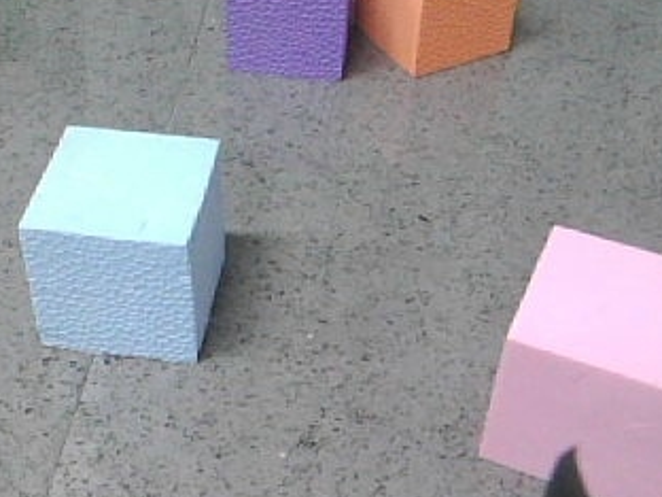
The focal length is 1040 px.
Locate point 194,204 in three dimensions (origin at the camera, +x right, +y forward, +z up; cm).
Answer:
(-4.8, 36.5, 1.5)

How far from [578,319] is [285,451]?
10.8 cm

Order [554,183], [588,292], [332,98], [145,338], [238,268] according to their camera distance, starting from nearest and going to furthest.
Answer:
[588,292] → [145,338] → [238,268] → [554,183] → [332,98]

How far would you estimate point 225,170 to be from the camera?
1.571 ft

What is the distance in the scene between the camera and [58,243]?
355 millimetres

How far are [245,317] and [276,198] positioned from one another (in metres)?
0.08

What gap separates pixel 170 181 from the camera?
0.38 metres

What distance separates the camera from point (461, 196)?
18.51 inches

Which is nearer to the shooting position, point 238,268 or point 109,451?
point 109,451

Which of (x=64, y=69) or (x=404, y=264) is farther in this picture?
(x=64, y=69)

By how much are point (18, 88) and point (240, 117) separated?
114 millimetres

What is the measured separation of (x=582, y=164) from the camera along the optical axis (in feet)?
1.61

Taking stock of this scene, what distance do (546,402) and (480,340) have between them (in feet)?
0.24

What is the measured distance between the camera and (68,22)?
57.4 cm

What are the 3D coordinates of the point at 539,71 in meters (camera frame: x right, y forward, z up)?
(0.107, 0.552, 0.090)

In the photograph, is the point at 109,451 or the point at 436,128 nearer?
the point at 109,451

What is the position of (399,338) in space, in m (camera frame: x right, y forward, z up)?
(0.027, 0.402, -0.035)

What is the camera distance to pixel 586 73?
55.2 centimetres

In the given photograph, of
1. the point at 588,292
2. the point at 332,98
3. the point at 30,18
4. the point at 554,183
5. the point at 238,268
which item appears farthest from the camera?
the point at 30,18

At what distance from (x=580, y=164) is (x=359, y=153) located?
0.10 meters

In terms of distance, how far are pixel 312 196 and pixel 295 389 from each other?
11.4 cm

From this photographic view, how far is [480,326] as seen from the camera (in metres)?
0.41

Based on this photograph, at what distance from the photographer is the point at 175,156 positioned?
38.6cm
